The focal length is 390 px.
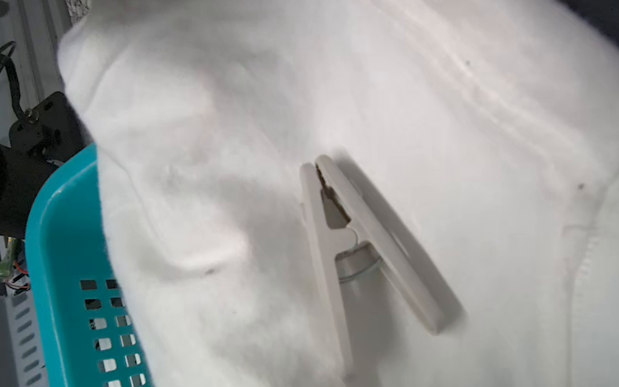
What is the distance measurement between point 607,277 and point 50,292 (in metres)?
0.225

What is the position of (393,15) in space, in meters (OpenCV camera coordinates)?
(0.023, -0.045, 0.111)

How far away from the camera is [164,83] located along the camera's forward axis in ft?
0.460

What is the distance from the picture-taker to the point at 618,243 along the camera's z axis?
2.99 inches

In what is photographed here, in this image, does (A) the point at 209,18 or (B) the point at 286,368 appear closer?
(B) the point at 286,368

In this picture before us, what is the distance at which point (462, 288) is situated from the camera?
0.105 metres

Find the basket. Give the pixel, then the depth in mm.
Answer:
(59, 265), 205 mm

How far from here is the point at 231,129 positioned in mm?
138

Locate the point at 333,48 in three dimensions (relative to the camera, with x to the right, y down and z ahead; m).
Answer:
(0.008, -0.042, 0.128)

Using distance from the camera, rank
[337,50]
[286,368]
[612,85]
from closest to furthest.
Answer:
[612,85] < [286,368] < [337,50]

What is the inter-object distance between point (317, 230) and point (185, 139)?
5.6 centimetres

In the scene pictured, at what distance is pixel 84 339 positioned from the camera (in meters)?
0.193

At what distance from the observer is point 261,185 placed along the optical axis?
0.134 meters

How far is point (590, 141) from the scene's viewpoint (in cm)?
7.7

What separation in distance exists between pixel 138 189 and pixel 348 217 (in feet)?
0.241

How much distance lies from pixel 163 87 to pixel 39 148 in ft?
0.987

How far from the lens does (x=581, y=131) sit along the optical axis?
7.8cm

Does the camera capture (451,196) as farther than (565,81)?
Yes
